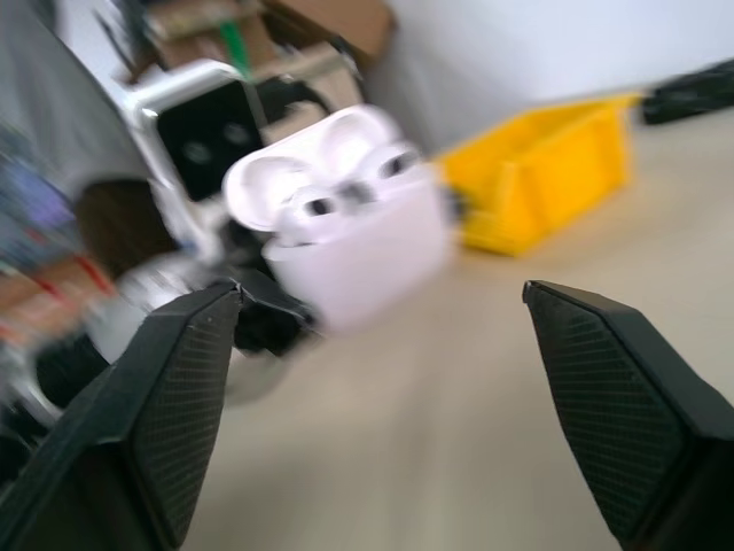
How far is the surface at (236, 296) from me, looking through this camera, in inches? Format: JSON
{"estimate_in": 3.9}

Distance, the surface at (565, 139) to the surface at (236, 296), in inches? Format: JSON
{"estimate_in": 13.4}

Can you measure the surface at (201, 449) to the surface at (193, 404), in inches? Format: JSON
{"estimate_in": 0.4}

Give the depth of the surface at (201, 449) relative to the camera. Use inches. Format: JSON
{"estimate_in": 3.0}

